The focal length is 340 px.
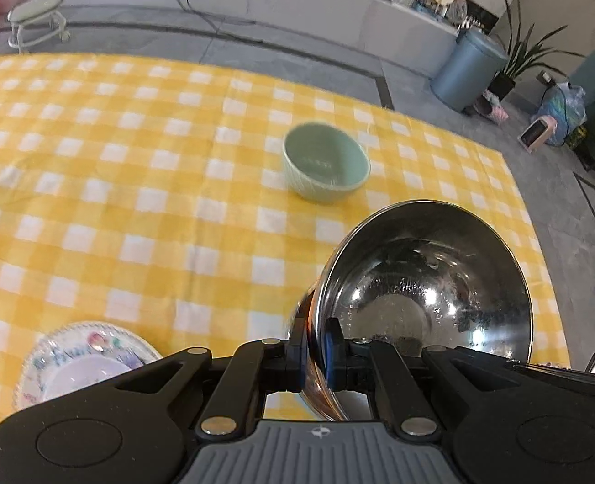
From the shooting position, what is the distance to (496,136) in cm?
151.1

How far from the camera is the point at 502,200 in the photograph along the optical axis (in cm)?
50.2

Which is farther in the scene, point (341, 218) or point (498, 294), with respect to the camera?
point (341, 218)

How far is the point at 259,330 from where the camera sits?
0.286 meters

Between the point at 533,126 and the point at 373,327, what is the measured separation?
193.6 centimetres

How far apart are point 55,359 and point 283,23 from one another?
1627mm

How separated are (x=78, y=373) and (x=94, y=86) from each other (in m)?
0.372

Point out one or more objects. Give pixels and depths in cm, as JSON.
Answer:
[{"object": "pale green bowl", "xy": [327, 168], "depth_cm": 39.4}, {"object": "flowered plate", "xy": [81, 356], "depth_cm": 21.5}, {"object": "table", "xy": [90, 178], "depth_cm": 30.7}]

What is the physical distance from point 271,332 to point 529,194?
5.119 ft

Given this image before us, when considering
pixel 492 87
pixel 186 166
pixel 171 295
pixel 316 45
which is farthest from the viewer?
pixel 492 87

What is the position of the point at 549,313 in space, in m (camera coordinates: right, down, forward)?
(0.382, 0.110, 0.410)

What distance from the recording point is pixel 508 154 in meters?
1.461

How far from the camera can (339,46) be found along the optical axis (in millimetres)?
1462

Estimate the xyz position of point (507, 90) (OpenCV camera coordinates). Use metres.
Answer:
(1.204, -0.892, 1.569)

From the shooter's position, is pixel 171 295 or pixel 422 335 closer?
pixel 422 335

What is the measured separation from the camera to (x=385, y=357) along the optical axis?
91 millimetres

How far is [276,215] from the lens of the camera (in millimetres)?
351

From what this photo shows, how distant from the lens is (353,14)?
132.0 cm
